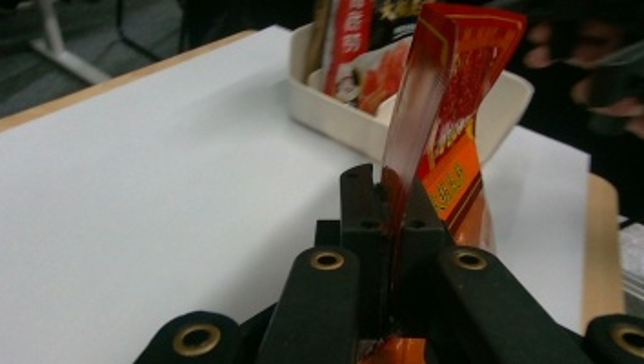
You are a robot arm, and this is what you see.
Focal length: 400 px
Give me the difference in range between the spot at pixel 393,71 and the spot at pixel 353,182, the first being farther. Answer in centimeters.
=> Just about 31.9 cm.
camera to the spot at pixel 201,248 distance pls
Answer in centimeters.
=> Close to 29.7 cm.
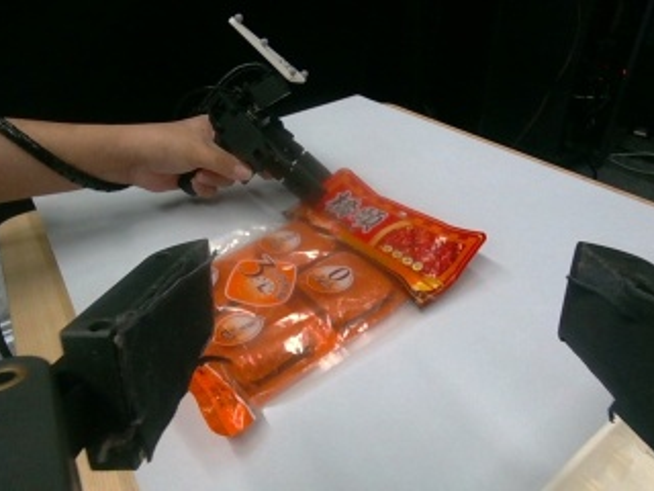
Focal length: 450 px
Give me the difference in range between the spot at pixel 638,68 and the spot at pixel 97,356, the first being farther. Answer in centimeters.
=> Just about 127.9 cm.
camera to the spot at pixel 426,158 distance pls
Answer in centimeters.
=> Close to 54.6 cm.
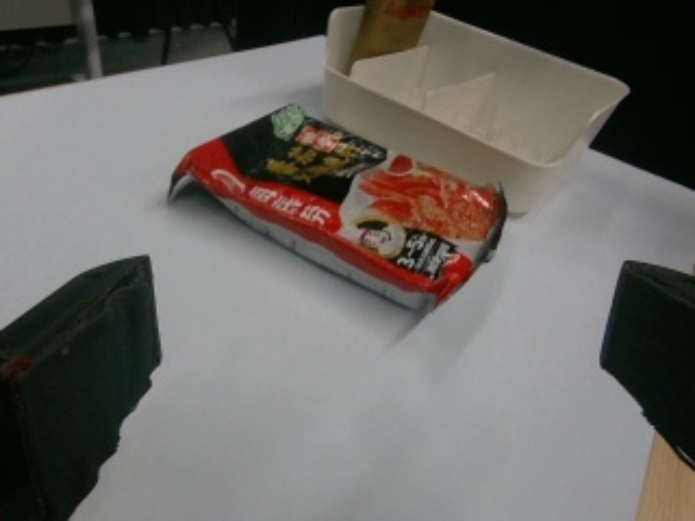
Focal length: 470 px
Give me the difference in range between the spot at pixel 207,122 and the spot at pixel 383,439, the first being farther. Answer in centimeters.
=> Just about 19.3 cm.
camera to the spot at pixel 455,257 distance pls
Answer in centimeters.
=> Close to 25.9 cm.
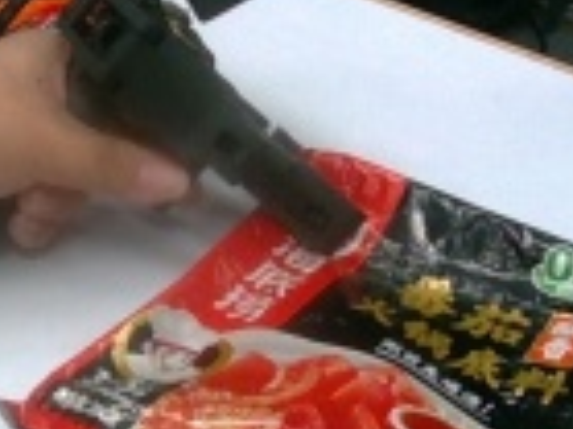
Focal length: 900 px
Give me the difference in range between the spot at pixel 426,101 and the spot at pixel 414,398, the first being farther. Answer in centimeters.
=> Just about 20.3 cm.
camera to the spot at pixel 109,365 distance pls
Answer in centimeters.
=> Close to 27.9 cm.
